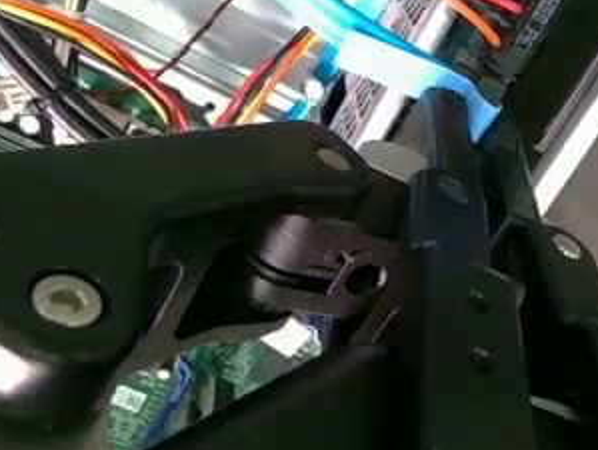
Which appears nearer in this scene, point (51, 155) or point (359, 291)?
point (51, 155)

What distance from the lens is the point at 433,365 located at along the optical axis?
0.263 feet

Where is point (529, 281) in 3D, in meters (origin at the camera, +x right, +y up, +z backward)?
(0.034, -0.008, -0.115)

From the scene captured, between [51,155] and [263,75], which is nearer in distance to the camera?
[51,155]

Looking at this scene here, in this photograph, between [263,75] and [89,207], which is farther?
[263,75]

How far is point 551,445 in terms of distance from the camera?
0.287ft

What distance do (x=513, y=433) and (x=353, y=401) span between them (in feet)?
0.055

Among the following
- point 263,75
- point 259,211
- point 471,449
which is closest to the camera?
point 471,449

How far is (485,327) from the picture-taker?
0.089 metres

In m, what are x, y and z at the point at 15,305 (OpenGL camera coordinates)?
(-0.024, -0.007, -0.071)

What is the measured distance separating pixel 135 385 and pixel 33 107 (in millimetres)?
168

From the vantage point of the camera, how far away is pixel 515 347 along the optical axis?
8.7 centimetres

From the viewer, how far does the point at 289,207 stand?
10.4 centimetres

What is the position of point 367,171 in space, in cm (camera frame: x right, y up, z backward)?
(1.0, 0.8, -11.3)

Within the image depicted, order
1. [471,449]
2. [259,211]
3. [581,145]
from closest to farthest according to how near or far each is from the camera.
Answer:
[471,449] < [259,211] < [581,145]

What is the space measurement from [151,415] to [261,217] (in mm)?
293

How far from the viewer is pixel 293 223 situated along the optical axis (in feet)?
0.346

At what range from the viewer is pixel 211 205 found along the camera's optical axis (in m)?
0.094

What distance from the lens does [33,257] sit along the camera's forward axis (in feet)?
0.252

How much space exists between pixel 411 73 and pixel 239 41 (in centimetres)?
17.2

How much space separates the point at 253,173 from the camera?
101 millimetres

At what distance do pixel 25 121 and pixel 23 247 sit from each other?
9.47 inches

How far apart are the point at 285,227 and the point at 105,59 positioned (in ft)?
0.451
